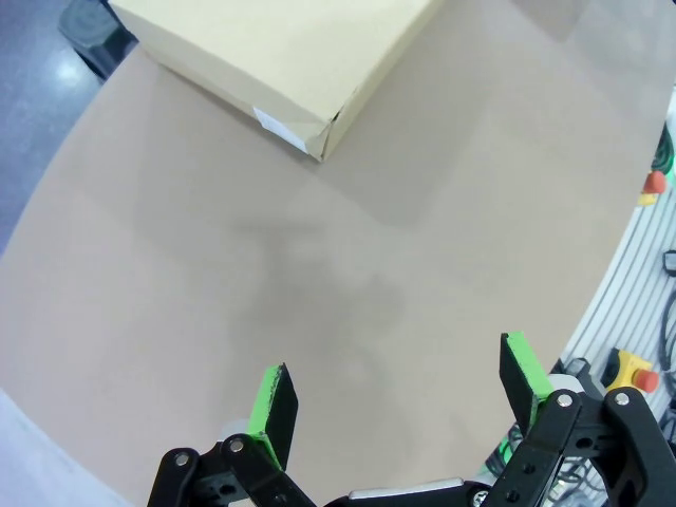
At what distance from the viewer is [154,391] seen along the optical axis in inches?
13.60

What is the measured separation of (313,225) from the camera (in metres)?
0.357

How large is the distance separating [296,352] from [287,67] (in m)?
0.253

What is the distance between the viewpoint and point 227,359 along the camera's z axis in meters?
0.354

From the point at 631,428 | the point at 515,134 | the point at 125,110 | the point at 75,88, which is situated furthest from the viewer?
the point at 75,88

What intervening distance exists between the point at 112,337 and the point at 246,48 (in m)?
0.300

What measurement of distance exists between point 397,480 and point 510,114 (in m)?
0.427

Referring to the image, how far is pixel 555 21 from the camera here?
0.380 metres

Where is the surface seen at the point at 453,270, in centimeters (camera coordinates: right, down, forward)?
(10.9, -0.2, 37.6)

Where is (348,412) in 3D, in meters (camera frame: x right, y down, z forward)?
(0.002, 0.143, 0.372)

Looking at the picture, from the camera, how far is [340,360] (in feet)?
1.206

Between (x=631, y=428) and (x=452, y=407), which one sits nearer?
(x=631, y=428)

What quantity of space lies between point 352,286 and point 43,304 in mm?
338

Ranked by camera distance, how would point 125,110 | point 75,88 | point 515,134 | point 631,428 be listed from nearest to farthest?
point 631,428 → point 125,110 → point 515,134 → point 75,88

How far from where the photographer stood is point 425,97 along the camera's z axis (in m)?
0.363

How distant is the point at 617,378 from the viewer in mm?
517

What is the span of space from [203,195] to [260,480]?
0.312m

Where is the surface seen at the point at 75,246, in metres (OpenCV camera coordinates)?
(-0.280, -0.027, 0.327)

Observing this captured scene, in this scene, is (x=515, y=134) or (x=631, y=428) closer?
(x=631, y=428)

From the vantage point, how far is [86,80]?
43.48 inches

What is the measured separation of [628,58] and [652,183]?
198 mm

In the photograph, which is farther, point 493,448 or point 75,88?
point 75,88

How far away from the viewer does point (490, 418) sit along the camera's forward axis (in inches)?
15.34
